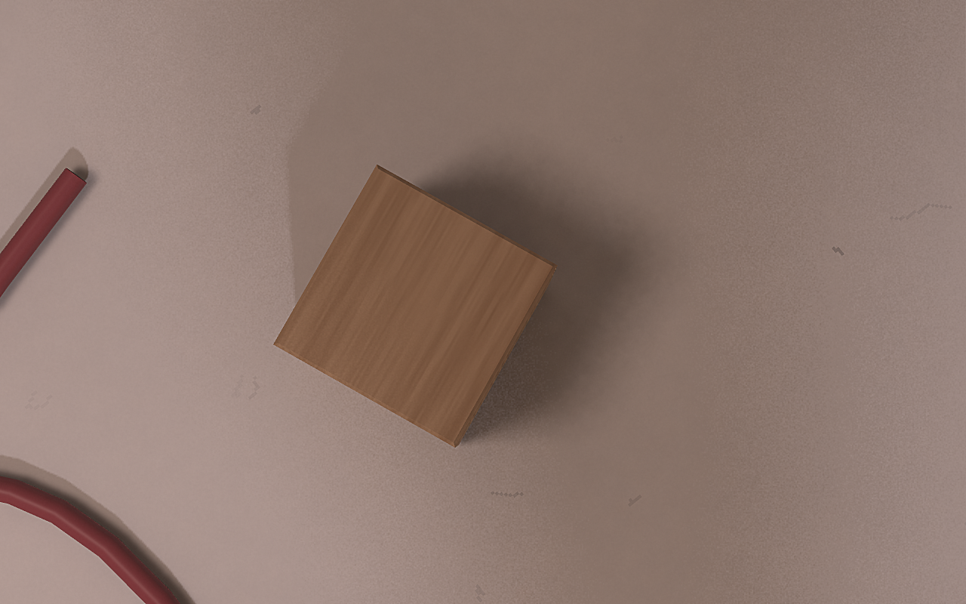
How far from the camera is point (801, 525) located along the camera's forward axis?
0.978 ft

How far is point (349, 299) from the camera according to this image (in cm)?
26.5

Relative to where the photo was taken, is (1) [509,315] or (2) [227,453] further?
(2) [227,453]

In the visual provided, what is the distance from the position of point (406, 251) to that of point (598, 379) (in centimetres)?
5.7

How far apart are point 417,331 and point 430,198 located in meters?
0.024

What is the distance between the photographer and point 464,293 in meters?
0.265

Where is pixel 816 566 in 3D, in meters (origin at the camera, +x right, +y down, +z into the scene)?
(0.067, 0.053, 0.298)

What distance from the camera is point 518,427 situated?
0.300 m

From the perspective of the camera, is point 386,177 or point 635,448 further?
point 635,448

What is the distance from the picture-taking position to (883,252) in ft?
0.993

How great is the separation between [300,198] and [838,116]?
11.2cm

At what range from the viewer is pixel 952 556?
29.8 centimetres

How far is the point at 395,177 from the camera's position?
10.49 inches

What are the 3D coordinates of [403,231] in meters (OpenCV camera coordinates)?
(-0.014, -0.013, 0.266)

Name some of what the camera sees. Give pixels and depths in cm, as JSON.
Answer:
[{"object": "cube", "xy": [416, 306], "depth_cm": 26.4}]

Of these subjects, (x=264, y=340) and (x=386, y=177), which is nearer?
(x=386, y=177)

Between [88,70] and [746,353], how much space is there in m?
0.148

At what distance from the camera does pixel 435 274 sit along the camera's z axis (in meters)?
0.265
